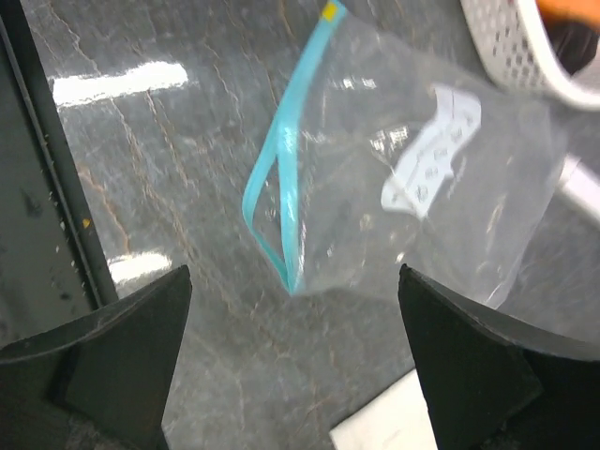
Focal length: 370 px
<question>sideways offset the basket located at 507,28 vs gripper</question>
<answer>Around 16.8 cm right.</answer>
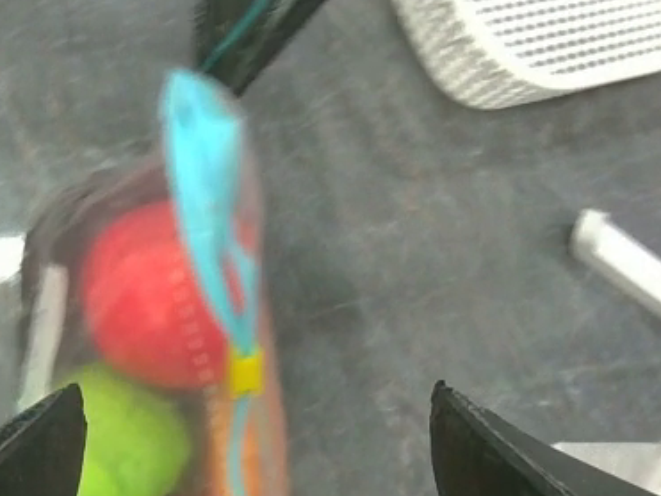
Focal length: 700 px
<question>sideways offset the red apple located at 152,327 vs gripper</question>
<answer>Around 4.2 cm left.</answer>
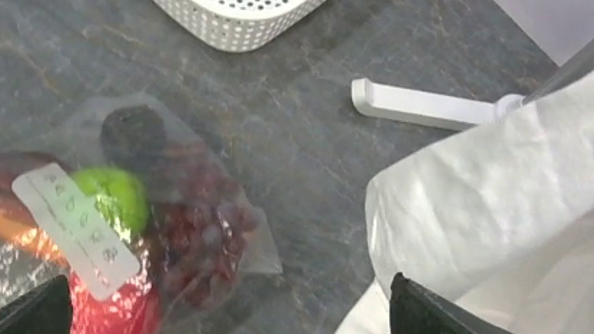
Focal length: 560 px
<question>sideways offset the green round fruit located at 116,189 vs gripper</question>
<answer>Around 8.4 cm left.</answer>
